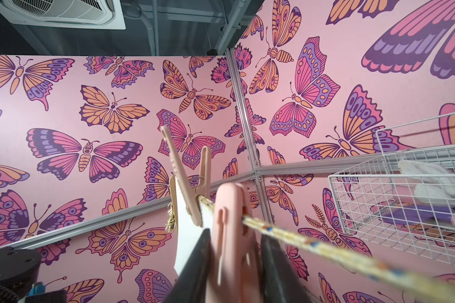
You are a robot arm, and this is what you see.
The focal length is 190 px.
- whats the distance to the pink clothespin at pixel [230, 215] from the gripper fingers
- My estimate: 26 mm.
